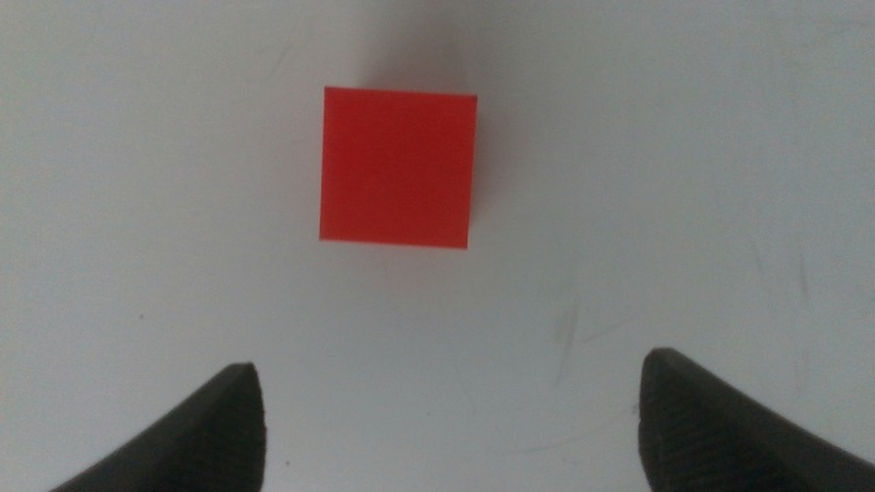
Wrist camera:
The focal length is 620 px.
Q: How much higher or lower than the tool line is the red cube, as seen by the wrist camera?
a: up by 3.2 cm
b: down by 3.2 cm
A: a
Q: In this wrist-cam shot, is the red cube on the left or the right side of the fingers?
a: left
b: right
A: a
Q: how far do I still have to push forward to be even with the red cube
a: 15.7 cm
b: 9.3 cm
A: b
